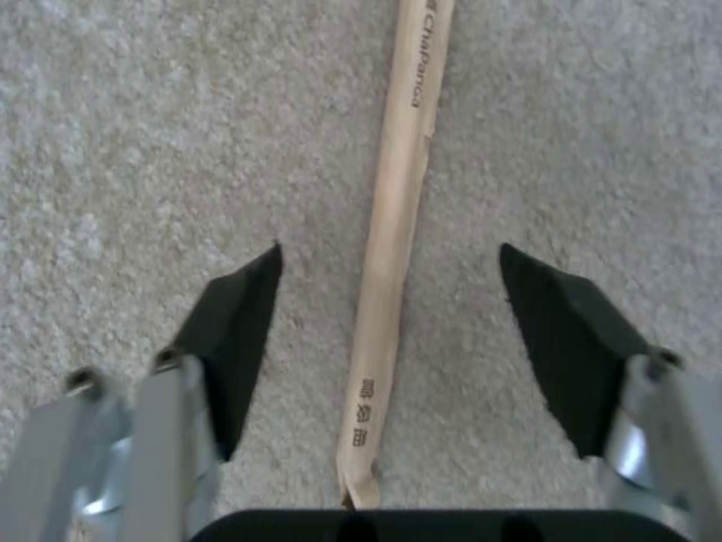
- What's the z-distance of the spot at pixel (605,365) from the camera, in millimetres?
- I'd estimate 81 mm.
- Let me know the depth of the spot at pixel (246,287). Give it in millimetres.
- Estimated at 97 mm.
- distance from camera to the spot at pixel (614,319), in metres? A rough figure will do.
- About 0.09 m.
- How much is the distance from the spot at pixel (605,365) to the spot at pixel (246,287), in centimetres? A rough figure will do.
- Estimated: 9 cm.
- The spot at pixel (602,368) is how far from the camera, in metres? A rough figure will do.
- 0.08 m or so.
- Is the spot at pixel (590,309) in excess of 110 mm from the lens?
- No.
